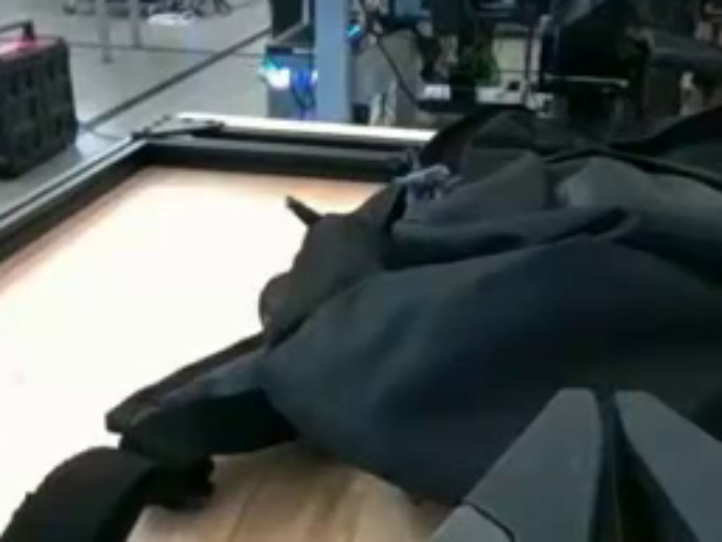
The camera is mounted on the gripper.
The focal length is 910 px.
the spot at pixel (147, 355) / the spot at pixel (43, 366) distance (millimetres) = 51
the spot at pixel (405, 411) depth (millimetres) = 351
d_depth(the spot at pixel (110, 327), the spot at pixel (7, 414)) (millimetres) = 85
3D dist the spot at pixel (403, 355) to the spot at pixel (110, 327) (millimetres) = 246
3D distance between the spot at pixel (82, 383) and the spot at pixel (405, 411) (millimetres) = 205
